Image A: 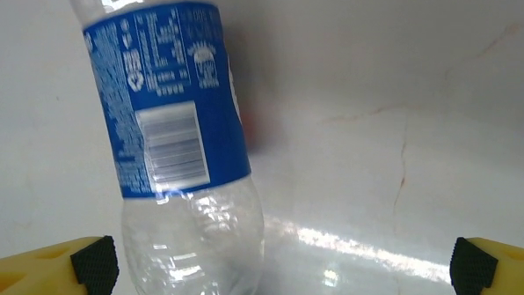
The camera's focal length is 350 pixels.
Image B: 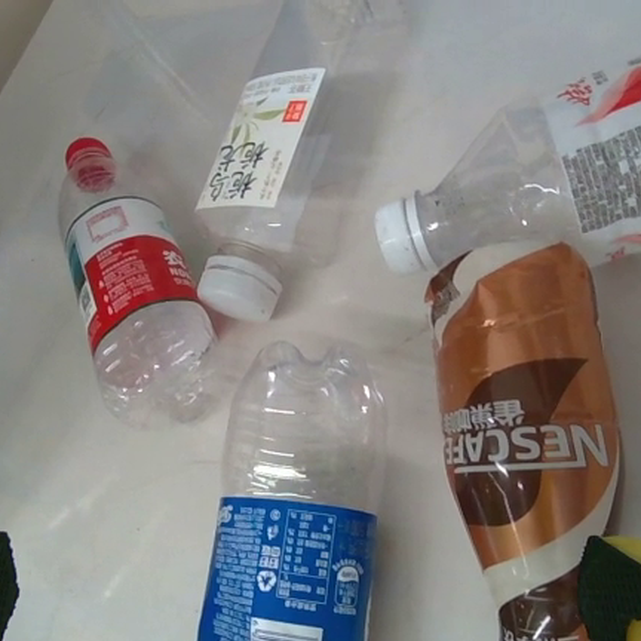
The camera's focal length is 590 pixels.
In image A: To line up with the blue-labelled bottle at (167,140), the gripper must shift left.
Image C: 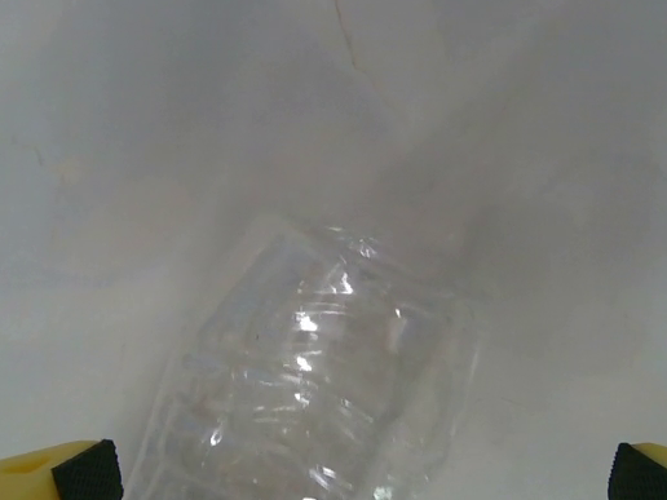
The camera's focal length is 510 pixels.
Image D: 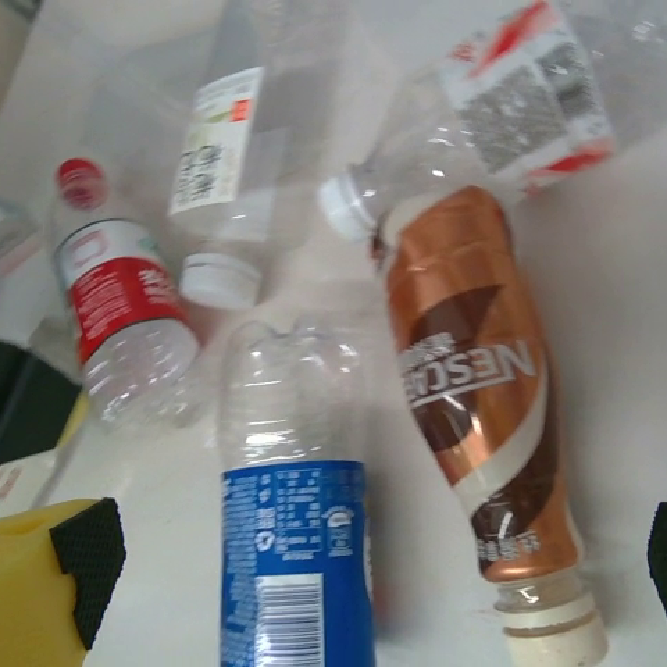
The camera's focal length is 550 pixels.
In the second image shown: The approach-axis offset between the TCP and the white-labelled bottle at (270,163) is 22.6 cm.
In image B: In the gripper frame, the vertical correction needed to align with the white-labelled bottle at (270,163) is 2.8 cm up.
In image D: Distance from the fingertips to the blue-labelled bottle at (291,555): 11.8 cm.
